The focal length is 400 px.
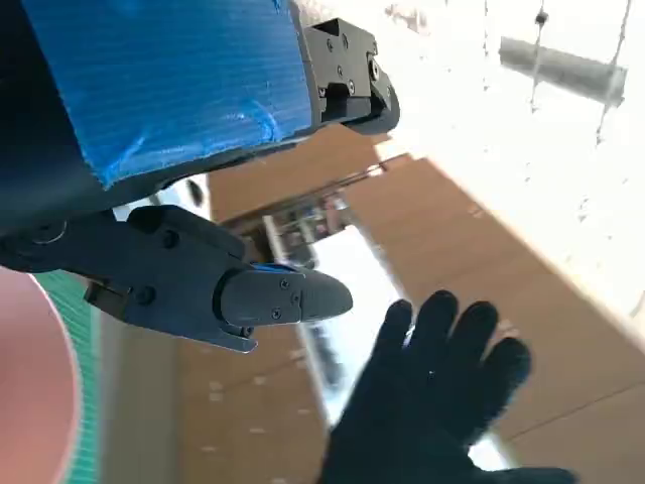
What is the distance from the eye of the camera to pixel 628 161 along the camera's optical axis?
2.537 m

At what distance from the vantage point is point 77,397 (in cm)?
29.7

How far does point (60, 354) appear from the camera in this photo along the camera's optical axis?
0.306m

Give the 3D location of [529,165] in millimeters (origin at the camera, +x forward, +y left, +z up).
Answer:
(3336, -1771, 669)

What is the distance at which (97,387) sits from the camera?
494 mm

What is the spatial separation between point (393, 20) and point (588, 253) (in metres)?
3.235

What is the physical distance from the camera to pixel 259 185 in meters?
4.265

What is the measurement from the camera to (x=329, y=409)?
226.1cm

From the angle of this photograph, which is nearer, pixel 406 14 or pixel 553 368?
pixel 553 368

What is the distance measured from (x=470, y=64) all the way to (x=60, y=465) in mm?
4103

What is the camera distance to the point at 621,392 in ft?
6.053

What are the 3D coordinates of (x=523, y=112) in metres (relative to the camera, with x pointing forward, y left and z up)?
(3.231, -1.668, 1.089)

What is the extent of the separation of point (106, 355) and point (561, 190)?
10.880ft

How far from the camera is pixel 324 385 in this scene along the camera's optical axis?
2.341m

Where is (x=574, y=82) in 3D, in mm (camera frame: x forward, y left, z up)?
(2707, -1756, 1124)

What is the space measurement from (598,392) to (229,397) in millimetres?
1960

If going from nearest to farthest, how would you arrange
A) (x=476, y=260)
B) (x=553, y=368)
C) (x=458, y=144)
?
(x=553, y=368)
(x=476, y=260)
(x=458, y=144)

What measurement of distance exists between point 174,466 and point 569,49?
3.610 m

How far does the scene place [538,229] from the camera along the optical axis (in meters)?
3.345

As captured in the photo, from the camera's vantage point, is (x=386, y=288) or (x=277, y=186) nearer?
(x=386, y=288)

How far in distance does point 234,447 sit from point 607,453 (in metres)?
1.773

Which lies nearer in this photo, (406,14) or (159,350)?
(159,350)

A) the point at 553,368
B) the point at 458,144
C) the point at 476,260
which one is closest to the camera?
the point at 553,368
